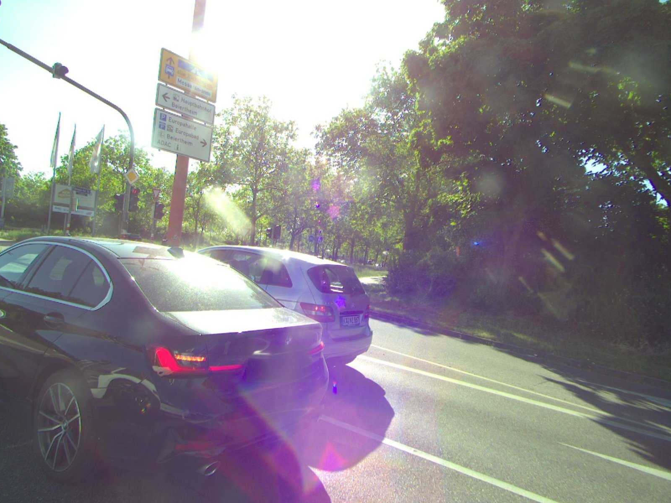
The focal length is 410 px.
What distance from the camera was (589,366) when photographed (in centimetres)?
924

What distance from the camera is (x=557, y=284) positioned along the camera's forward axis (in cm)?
1339

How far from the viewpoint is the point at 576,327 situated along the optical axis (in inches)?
471

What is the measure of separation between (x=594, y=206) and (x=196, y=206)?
173ft

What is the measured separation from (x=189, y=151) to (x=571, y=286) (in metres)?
12.6

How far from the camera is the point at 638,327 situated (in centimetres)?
1098

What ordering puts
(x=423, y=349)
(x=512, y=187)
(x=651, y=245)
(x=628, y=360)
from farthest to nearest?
(x=651, y=245) → (x=512, y=187) → (x=628, y=360) → (x=423, y=349)

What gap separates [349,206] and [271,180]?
8964 millimetres

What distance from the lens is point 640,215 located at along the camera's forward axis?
37.8ft

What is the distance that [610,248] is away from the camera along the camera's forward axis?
1435cm

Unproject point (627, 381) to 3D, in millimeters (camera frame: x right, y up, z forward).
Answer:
(5913, -2543, 8568)

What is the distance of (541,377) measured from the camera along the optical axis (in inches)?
306

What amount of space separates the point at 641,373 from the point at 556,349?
1.76 metres

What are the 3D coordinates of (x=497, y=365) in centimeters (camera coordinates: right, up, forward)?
(317, -216, 821)

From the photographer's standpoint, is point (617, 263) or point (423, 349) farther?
point (617, 263)

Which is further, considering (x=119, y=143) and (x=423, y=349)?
(x=119, y=143)

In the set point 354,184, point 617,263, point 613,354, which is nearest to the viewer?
point 613,354

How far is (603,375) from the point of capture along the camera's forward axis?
28.9 ft

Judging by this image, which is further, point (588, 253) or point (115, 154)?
point (115, 154)

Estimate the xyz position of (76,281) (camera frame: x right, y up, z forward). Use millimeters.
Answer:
(-1734, -195, 2707)

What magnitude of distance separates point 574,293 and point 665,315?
2.29m

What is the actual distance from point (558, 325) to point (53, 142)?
36.8 metres

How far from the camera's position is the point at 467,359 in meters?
8.43
